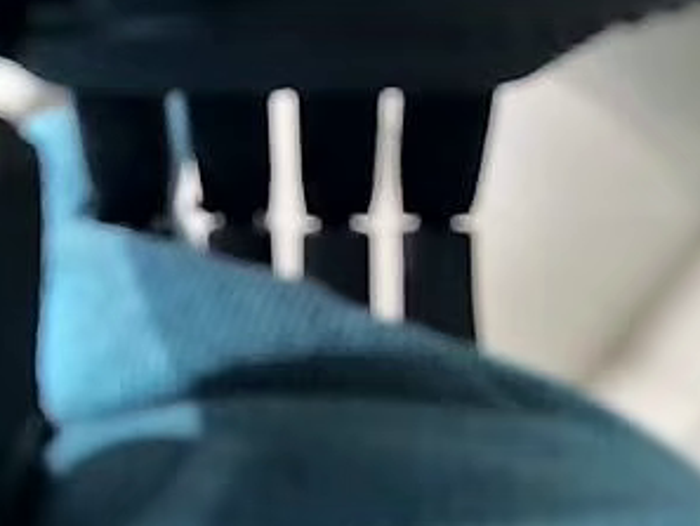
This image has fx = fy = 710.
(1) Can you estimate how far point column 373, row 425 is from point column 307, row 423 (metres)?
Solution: Straight line: 0.008 metres.
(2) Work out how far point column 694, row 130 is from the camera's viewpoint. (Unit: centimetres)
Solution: 37.9 centimetres or so.
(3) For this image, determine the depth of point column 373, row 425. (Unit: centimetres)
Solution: About 8.5 centimetres.
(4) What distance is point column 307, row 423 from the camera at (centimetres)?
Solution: 8.3 centimetres.
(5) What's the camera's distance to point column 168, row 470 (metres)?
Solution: Roughly 0.079 metres.
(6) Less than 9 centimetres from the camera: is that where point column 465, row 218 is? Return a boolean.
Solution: False
